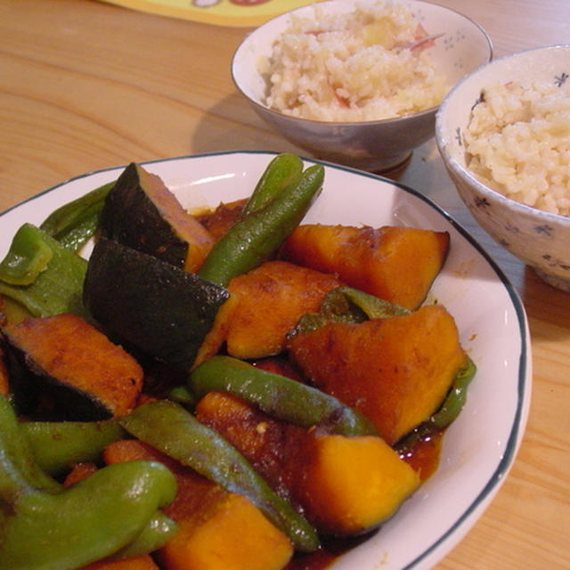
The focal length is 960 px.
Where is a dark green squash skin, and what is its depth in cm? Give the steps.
Position in the image: (150, 302)
Edges: (88, 266), (206, 334)
Apparent span = √((206 − 88)² + (334 − 266)²) = 136 px
True span ≈ 3.6 cm
Depth = focal length × true span ÷ apparent span = 960 × 3.6 ÷ 136 = 25.4 cm
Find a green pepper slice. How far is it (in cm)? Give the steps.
Position in the image: (215, 462)
Edges: (138, 407), (318, 539)
Apparent span = √((318 − 138)² + (539 − 407)²) = 223 px
True span ≈ 5.3 cm
Depth = focal length × true span ÷ apparent span = 960 × 5.3 ÷ 223 = 22.8 cm
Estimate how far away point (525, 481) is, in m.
0.25
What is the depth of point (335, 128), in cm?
31.3
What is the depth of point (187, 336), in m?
0.25
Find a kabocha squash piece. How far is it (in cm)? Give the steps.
Position in the image: (315, 467)
Edges: (198, 408), (397, 506)
Apparent span = √((397 − 198)² + (506 − 408)²) = 222 px
True span ≈ 5.1 cm
Depth = focal length × true span ÷ apparent span = 960 × 5.1 ÷ 222 = 22.1 cm
